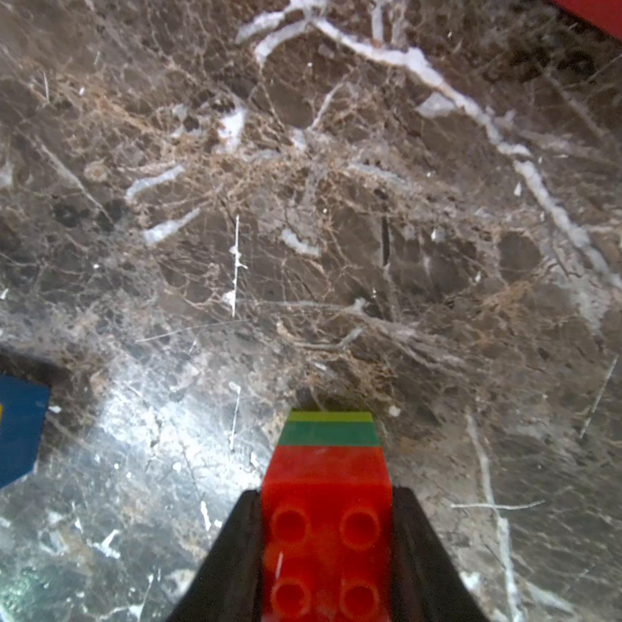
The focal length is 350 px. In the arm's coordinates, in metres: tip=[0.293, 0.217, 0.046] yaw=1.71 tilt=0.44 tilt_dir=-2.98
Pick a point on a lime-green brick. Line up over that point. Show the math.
Lime-green brick: at (329, 416)
Spot straight below the gripper: (329, 508)
Error right in the image ≈ 0.000 m
Error up in the image ≈ 0.014 m
Image right, in the arm's axes = (cos(yaw), sin(yaw)) = (cos(1.71), sin(1.71)) = (-0.139, 0.990)
Image up, in the arm's axes = (-sin(yaw), cos(yaw)) = (-0.990, -0.139)
Move = error right × image right + error up × image up = 0.000 × (-0.139, 0.990) + 0.014 × (-0.990, -0.139) = (-0.014, -0.002) m
Target = tip + move = (0.293, 0.217) + (-0.014, -0.002) = (0.279, 0.215) m
Length of the move = √((-0.014)² + (-0.002)²) = 0.014 m
Lined up before moving (within 0.02 m)? 0.014 < 0.02, so yes
